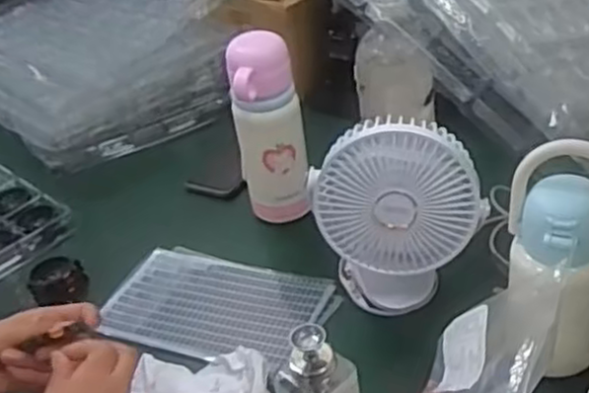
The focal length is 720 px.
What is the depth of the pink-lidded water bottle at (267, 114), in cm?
78.9
